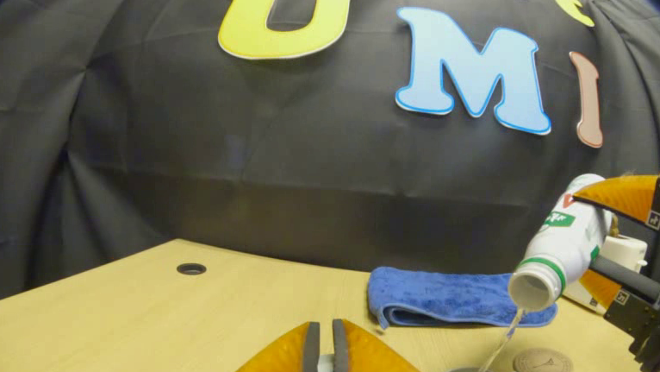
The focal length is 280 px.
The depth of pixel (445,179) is 55 centimeters.
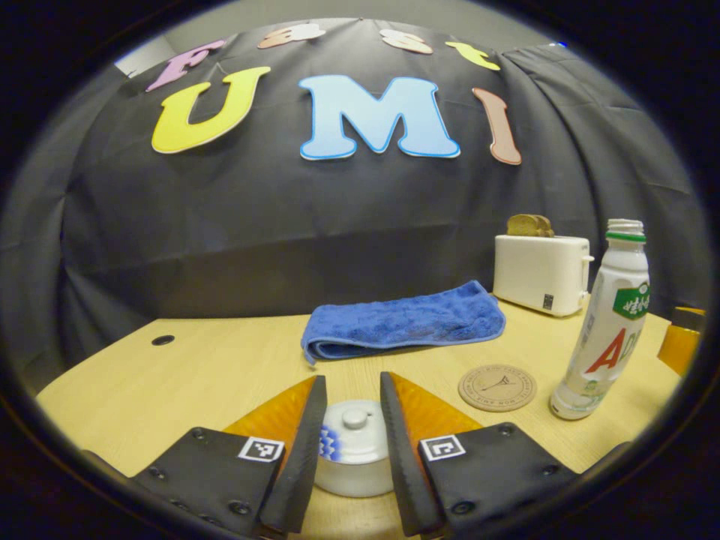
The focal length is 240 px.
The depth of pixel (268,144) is 47 centimeters.
